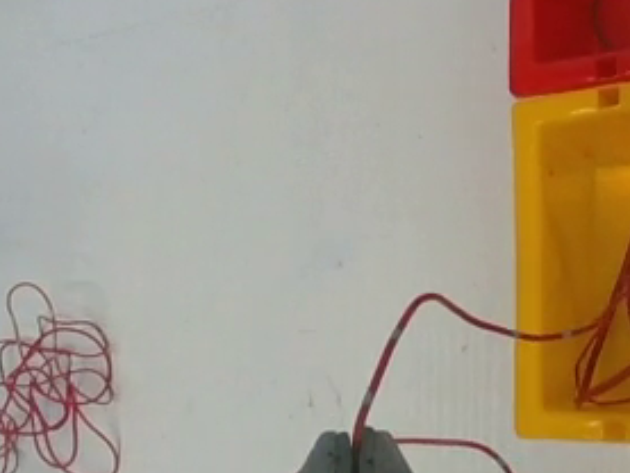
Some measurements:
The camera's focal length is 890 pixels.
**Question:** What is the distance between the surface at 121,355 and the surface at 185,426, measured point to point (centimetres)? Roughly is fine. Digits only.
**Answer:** 6

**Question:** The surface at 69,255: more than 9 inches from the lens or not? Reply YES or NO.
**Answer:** YES

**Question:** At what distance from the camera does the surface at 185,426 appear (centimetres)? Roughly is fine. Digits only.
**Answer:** 48

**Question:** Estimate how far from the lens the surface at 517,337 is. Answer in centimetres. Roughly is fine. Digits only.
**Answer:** 30

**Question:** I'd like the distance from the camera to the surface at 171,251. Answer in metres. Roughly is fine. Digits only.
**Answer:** 0.50

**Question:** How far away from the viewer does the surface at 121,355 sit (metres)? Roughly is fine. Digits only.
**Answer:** 0.51

